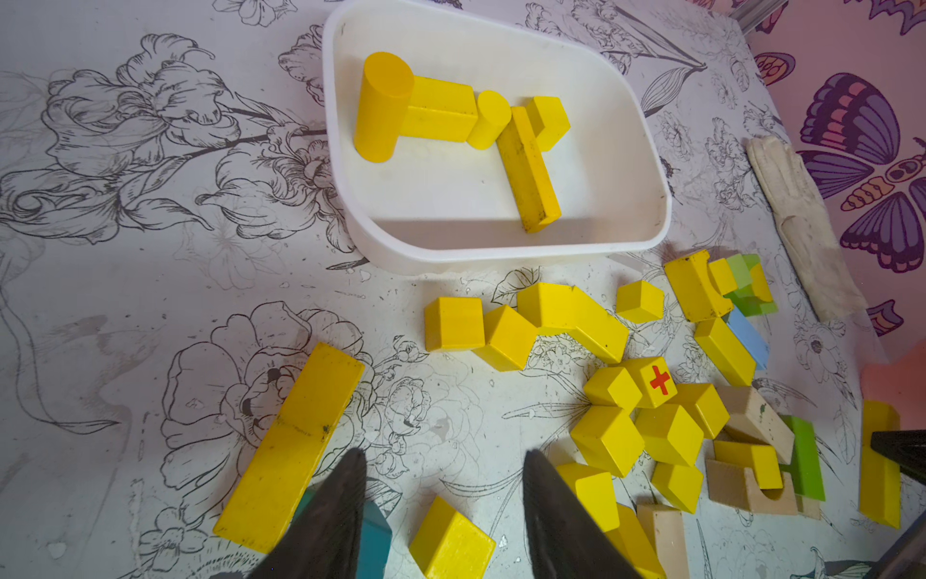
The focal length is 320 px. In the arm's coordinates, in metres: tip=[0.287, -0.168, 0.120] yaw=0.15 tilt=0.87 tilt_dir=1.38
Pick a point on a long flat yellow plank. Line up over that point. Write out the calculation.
Long flat yellow plank: at (291, 446)
Where the gripper would land: (378, 436)
Offset right in the picture ≈ -0.047 m
Offset up in the picture ≈ -0.002 m
Picture right, in the arm's axes = (cos(yaw), sin(yaw)) = (cos(0.15), sin(0.15)) = (0.989, 0.149)
Picture up, in the arm's axes = (-sin(yaw), cos(yaw)) = (-0.149, 0.989)
Move = offset right × picture right + offset up × picture up = -0.047 × (0.989, 0.149) + (-0.002) × (-0.149, 0.989) = (-0.046, -0.009) m
Target = tip + move = (0.287, -0.168) + (-0.046, -0.009) = (0.241, -0.177) m
Distance to move = √((-0.046)² + (-0.009)²) = 0.047 m
Already lined up (within 0.02 m)? 0.047 ≥ 0.02, so no
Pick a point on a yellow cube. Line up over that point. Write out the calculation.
Yellow cube: at (451, 544)
Where the gripper would land: (378, 436)
Offset right in the picture ≈ 0.035 m
Offset up in the picture ≈ -0.046 m
Picture right, in the arm's axes = (cos(yaw), sin(yaw)) = (cos(0.15), sin(0.15)) = (0.989, 0.149)
Picture up, in the arm's axes = (-sin(yaw), cos(yaw)) = (-0.149, 0.989)
Move = offset right × picture right + offset up × picture up = 0.035 × (0.989, 0.149) + (-0.046) × (-0.149, 0.989) = (0.041, -0.040) m
Target = tip + move = (0.287, -0.168) + (0.041, -0.040) = (0.328, -0.208) m
Distance to move = √(0.041² + (-0.040)²) = 0.057 m
Already lined up (within 0.02 m)? 0.057 ≥ 0.02, so no
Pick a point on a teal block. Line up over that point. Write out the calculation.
Teal block: at (375, 538)
Where the gripper would land: (378, 436)
Offset right in the picture ≈ -0.005 m
Offset up in the picture ≈ -0.037 m
Picture right, in the arm's axes = (cos(yaw), sin(yaw)) = (cos(0.15), sin(0.15)) = (0.989, 0.149)
Picture up, in the arm's axes = (-sin(yaw), cos(yaw)) = (-0.149, 0.989)
Move = offset right × picture right + offset up × picture up = -0.005 × (0.989, 0.149) + (-0.037) × (-0.149, 0.989) = (0.001, -0.037) m
Target = tip + move = (0.287, -0.168) + (0.001, -0.037) = (0.288, -0.205) m
Distance to move = √(0.001² + (-0.037)²) = 0.037 m
Already lined up (within 0.02 m)? 0.037 ≥ 0.02, so no
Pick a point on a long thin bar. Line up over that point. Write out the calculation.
Long thin bar: at (528, 170)
Where the gripper would land: (378, 436)
Offset right in the picture ≈ 0.099 m
Offset up in the picture ≈ 0.180 m
Picture right, in the arm's axes = (cos(yaw), sin(yaw)) = (cos(0.15), sin(0.15)) = (0.989, 0.149)
Picture up, in the arm's axes = (-sin(yaw), cos(yaw)) = (-0.149, 0.989)
Move = offset right × picture right + offset up × picture up = 0.099 × (0.989, 0.149) + 0.180 × (-0.149, 0.989) = (0.071, 0.193) m
Target = tip + move = (0.287, -0.168) + (0.071, 0.193) = (0.358, 0.025) m
Distance to move = √(0.071² + 0.193²) = 0.206 m
Already lined up (within 0.02 m)? 0.206 ≥ 0.02, so no
